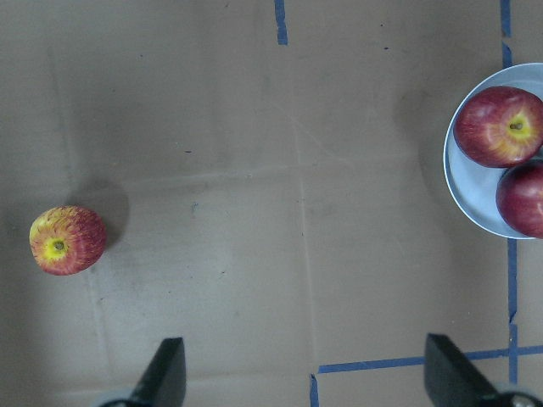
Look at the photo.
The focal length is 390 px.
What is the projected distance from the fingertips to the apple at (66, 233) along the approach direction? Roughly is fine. That'd be 22 cm.
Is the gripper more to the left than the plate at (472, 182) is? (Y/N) Y
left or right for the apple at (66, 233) It's left for the apple at (66, 233).
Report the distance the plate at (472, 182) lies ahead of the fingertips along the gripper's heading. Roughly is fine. Around 28 cm forward.
